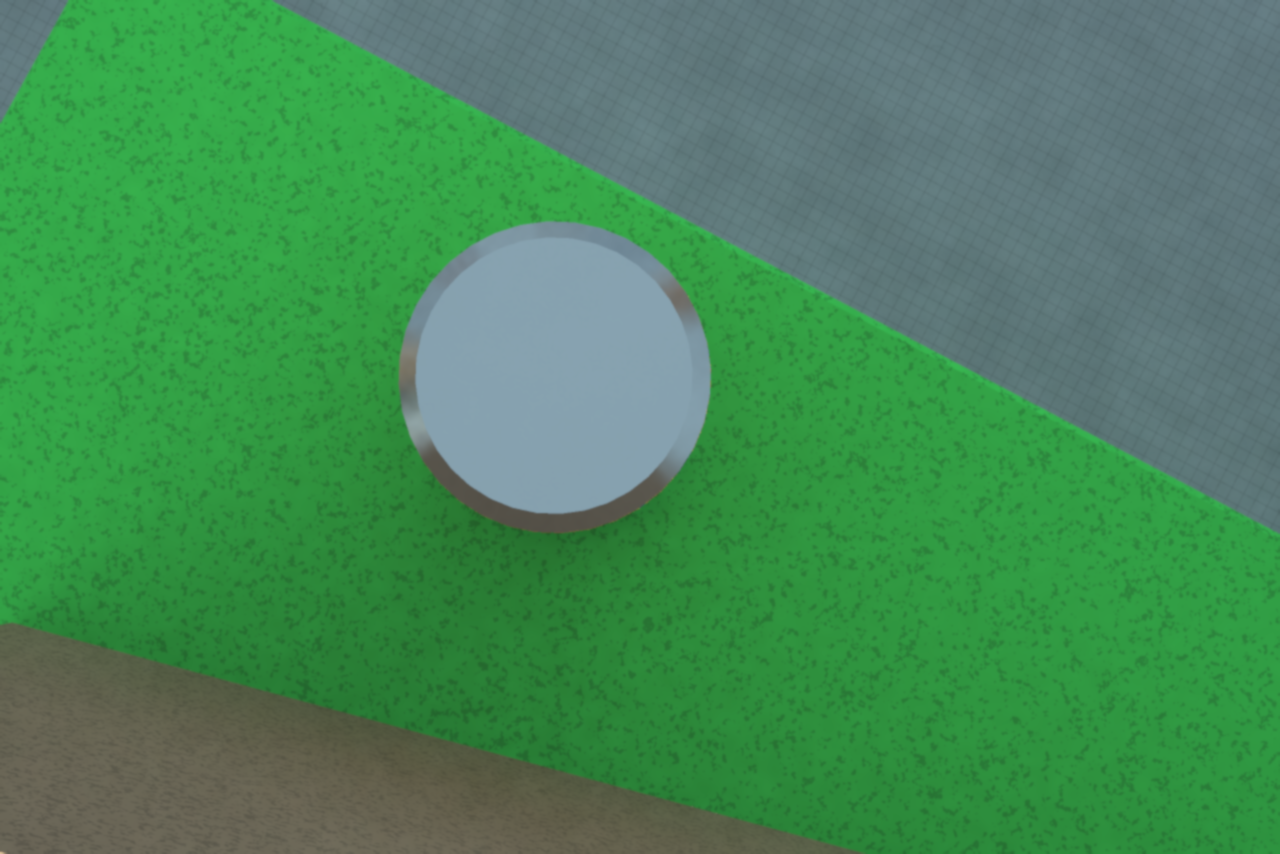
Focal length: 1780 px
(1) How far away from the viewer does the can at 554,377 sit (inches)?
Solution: about 14.7 inches
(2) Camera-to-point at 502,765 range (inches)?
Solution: about 18.6 inches
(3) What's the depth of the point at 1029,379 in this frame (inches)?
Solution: about 45.2 inches
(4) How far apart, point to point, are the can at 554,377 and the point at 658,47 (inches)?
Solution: about 32.2 inches
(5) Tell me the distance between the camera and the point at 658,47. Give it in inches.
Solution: about 45.4 inches
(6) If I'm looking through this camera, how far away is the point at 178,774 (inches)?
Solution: about 14.1 inches
